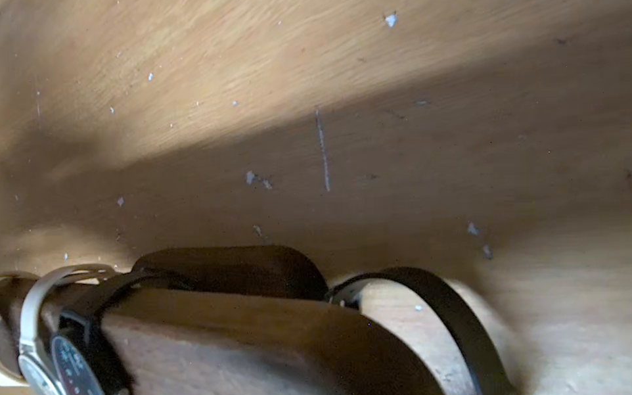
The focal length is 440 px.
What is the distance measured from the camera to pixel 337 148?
181mm

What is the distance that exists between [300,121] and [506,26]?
75 millimetres

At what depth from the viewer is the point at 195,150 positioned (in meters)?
0.225

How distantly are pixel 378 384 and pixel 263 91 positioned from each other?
0.448ft

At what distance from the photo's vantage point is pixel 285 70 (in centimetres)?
19.1

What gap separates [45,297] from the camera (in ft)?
0.541

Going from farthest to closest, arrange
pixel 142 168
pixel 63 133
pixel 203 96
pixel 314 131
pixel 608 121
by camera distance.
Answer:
pixel 63 133, pixel 142 168, pixel 203 96, pixel 314 131, pixel 608 121

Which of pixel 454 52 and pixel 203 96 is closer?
pixel 454 52

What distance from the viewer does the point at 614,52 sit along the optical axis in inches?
5.37

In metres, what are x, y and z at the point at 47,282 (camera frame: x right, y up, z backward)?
(-0.117, -0.035, -0.171)

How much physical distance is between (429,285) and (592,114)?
0.061 meters

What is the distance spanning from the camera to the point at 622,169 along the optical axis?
0.138 meters

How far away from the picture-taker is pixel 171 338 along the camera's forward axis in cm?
11.3

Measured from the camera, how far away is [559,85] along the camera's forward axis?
14.3 cm

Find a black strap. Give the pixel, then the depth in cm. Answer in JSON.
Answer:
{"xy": [462, 334], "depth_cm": 14.3}

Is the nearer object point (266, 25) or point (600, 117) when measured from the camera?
point (600, 117)

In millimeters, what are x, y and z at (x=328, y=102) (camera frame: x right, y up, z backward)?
(3, 35, -181)

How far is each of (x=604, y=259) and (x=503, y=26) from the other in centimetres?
6.7
